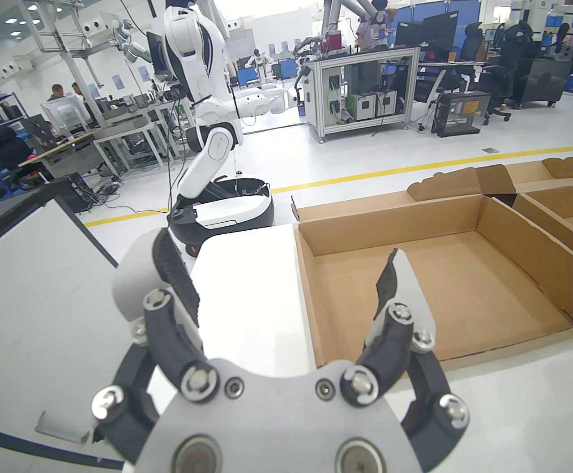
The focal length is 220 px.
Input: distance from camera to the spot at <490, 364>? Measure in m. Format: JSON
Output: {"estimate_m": 0.21}
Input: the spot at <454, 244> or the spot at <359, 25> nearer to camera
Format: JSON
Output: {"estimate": "spot at <454, 244>"}
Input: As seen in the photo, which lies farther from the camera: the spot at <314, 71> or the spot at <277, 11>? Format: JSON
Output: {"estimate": "spot at <277, 11>"}
